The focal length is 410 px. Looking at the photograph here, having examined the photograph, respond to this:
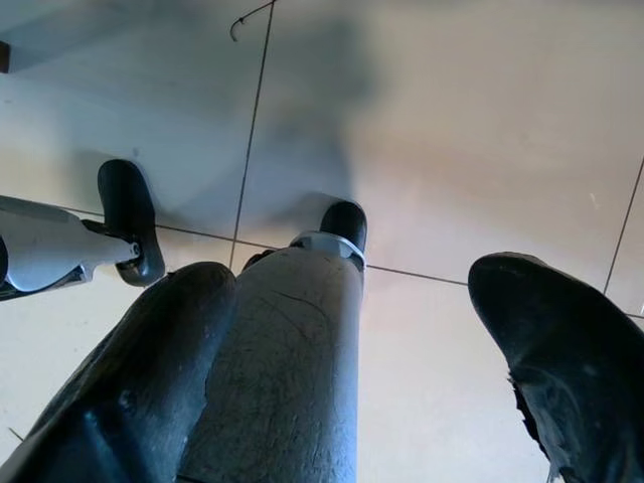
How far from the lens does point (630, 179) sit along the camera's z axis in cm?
59.4

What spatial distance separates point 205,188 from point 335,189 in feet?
0.66

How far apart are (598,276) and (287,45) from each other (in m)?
0.59

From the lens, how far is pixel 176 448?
0.234ft

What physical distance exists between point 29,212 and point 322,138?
1.219 ft

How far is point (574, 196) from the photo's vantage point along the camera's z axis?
1.969 feet

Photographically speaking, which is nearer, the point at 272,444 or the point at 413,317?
the point at 272,444

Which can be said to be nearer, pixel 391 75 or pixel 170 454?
pixel 170 454

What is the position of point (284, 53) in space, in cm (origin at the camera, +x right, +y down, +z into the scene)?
(-5.3, -26.7, 58.4)

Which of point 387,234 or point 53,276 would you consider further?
point 387,234

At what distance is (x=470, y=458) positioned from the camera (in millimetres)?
675

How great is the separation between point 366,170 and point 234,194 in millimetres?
204

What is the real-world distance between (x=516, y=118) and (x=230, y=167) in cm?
42.7

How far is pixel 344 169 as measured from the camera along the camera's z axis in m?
0.60

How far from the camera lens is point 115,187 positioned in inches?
23.58

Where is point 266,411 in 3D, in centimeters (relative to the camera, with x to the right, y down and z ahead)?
(-1.4, 4.5, 10.6)

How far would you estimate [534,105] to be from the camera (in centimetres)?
58.0

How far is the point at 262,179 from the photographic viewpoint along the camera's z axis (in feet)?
2.01

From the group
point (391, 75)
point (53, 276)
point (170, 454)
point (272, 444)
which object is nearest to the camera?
point (170, 454)

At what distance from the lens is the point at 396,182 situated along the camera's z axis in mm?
600

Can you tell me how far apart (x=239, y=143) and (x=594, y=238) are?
0.56 metres

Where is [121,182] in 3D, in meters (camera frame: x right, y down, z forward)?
(-0.298, -0.082, 0.600)

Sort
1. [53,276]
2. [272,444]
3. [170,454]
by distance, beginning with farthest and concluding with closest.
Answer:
[53,276] → [272,444] → [170,454]
